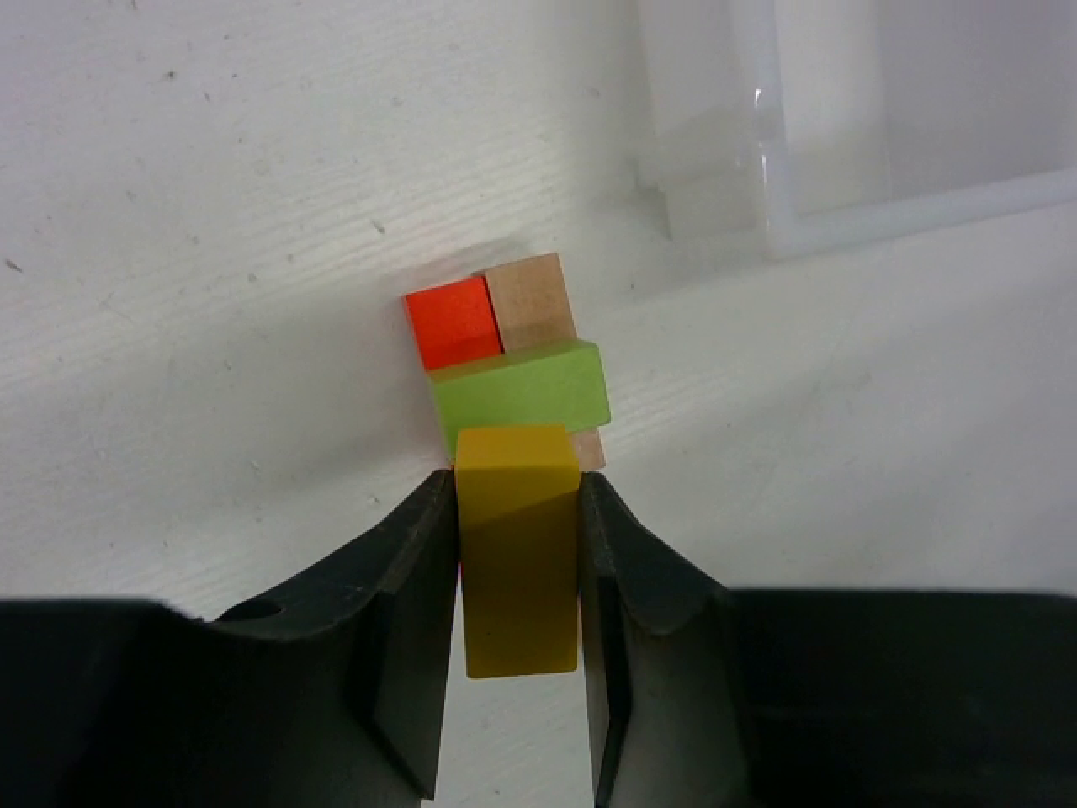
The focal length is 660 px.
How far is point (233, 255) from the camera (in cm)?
21.6
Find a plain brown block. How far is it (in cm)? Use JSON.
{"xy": [530, 302], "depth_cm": 21.9}
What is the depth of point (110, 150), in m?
0.20
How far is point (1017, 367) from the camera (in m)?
0.32
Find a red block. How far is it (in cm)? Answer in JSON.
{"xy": [451, 324], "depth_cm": 21.4}
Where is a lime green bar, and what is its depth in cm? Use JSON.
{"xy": [520, 391], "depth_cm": 19.6}
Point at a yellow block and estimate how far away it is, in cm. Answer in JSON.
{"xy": [519, 547], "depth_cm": 13.6}
